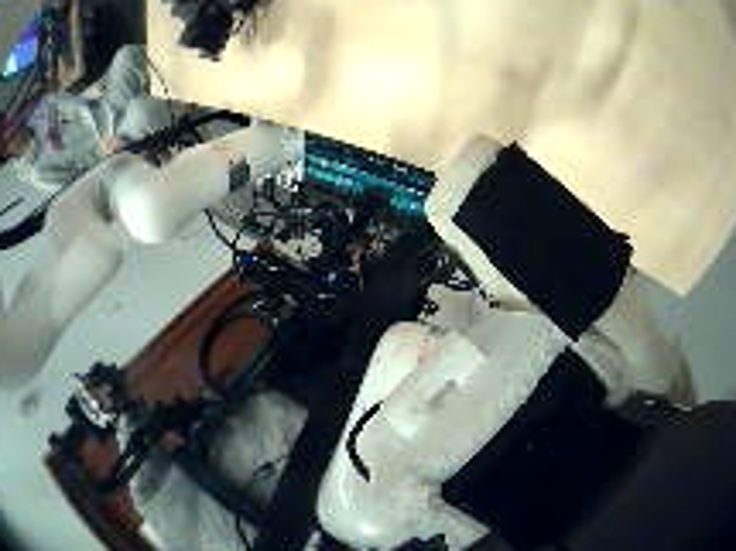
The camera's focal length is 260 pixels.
* **point (446, 371) range from camera:** 0.139 metres
* **farther object (point (148, 367) | point (539, 83)):** point (148, 367)
* **point (169, 251) distance from point (268, 46):** 1.882 metres
* **point (169, 251) z-depth:** 1.608 metres
* **depth reading for point (268, 46):** 0.283 metres
* **straight-line distance point (148, 367) to point (539, 83):** 1.839 metres
